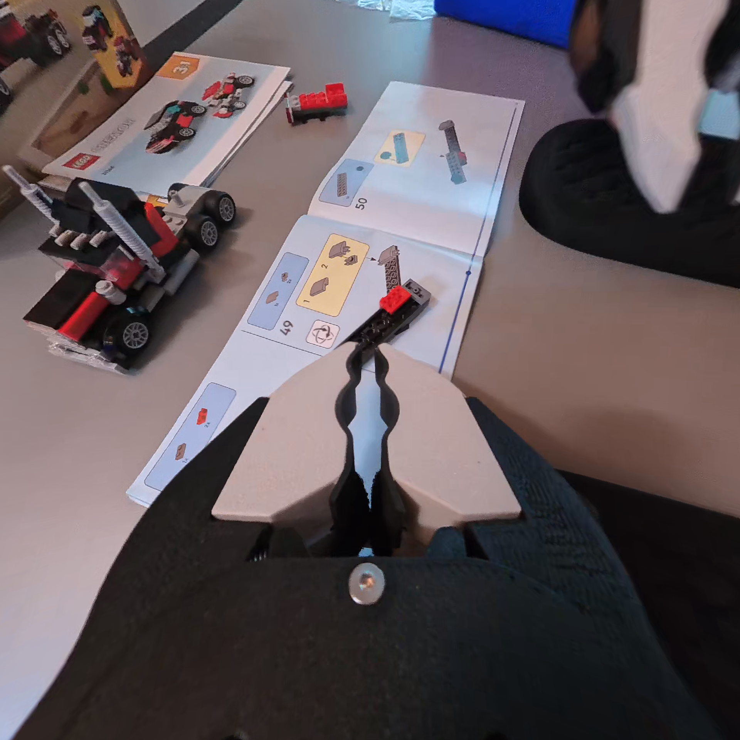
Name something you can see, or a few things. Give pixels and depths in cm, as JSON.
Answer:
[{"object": "small red assembly", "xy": [316, 104], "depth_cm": 26.6}, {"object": "black chair armrest", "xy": [620, 208], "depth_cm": 19.2}, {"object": "open instruction booklet", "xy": [420, 192], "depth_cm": 23.0}, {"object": "red brick", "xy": [394, 298], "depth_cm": 17.6}, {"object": "blue bin", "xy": [500, 16], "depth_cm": 32.6}, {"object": "long black plate", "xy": [384, 320], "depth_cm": 17.4}]

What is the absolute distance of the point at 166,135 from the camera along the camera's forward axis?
26.3 centimetres

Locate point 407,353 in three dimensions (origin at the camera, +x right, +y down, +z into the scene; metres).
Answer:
(0.021, -0.009, 0.174)

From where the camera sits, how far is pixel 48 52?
0.23 m

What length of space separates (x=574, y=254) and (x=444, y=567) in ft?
0.73

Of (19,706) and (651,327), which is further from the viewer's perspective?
(651,327)

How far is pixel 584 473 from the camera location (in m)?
0.15

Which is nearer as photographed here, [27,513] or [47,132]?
[27,513]

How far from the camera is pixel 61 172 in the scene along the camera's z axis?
237 mm

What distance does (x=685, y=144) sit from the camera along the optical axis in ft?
0.44

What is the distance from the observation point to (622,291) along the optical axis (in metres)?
0.19

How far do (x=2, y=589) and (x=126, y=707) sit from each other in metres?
0.16

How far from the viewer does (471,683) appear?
0.04 m

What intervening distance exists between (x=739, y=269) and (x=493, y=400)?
17.0cm

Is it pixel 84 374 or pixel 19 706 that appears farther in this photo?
pixel 84 374

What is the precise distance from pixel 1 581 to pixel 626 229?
0.36m

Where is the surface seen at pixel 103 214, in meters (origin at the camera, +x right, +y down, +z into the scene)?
(-0.117, -0.068, 0.136)

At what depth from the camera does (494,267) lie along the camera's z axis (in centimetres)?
20.0
